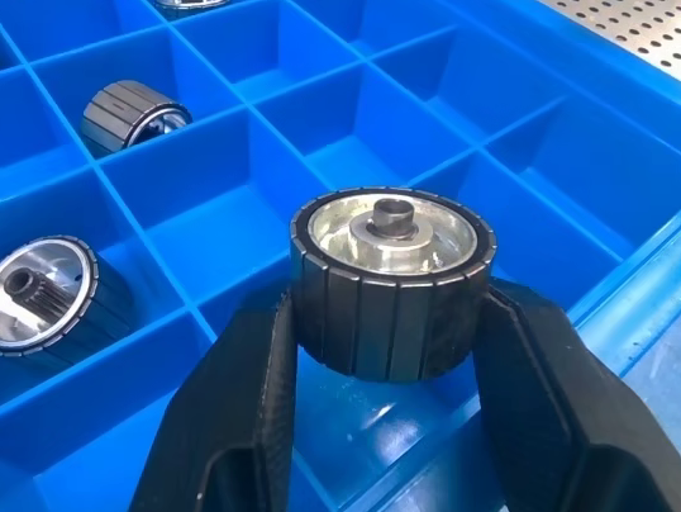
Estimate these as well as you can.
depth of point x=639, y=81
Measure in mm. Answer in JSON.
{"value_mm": 164}
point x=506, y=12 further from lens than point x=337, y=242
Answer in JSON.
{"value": true}
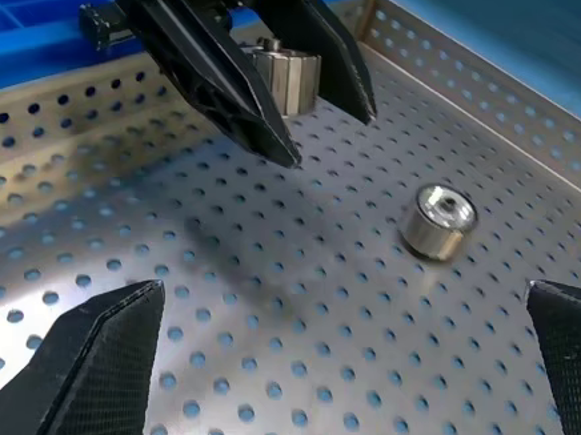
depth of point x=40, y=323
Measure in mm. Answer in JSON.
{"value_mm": 208}
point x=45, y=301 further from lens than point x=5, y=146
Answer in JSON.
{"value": false}
